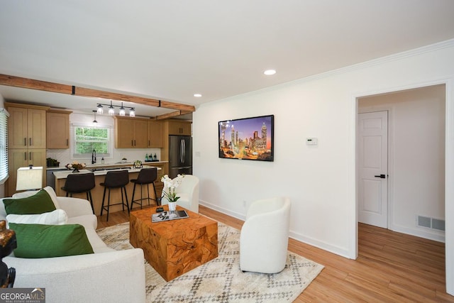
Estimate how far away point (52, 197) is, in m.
2.719
